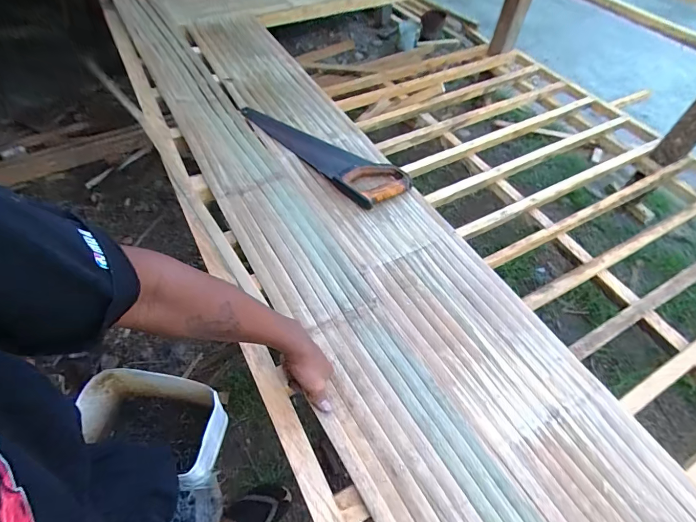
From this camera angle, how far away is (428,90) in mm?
1790

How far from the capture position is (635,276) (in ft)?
5.45

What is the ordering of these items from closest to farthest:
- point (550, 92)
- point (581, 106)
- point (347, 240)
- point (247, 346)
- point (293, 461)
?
point (293, 461) < point (247, 346) < point (347, 240) < point (581, 106) < point (550, 92)

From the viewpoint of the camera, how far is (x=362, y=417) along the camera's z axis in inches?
21.64

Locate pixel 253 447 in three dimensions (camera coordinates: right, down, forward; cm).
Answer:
(-31.9, 62.6, 121.9)

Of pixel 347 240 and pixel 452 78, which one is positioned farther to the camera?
pixel 452 78

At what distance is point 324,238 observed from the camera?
2.448 ft

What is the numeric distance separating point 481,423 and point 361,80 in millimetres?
1881

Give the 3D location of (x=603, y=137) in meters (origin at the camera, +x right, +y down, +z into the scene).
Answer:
(1.279, -0.619, 1.820)

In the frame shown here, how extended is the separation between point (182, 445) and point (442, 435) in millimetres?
398

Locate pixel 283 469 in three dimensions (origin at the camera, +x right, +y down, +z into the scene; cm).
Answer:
(-20.8, 67.6, 117.7)

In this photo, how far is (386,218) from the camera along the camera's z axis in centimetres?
78.8

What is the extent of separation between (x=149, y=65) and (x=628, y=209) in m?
2.22

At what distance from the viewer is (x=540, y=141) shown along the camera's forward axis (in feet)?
7.31

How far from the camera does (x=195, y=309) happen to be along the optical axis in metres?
0.36

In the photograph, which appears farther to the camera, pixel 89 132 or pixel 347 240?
pixel 89 132

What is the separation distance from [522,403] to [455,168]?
1618 millimetres

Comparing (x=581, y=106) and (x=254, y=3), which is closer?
(x=254, y=3)

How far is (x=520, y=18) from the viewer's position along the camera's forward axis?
2114 mm

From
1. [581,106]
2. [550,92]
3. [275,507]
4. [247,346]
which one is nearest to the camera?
[247,346]

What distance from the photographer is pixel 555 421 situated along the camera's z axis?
557 mm

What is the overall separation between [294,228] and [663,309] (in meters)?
1.71

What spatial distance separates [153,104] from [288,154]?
18.54 inches
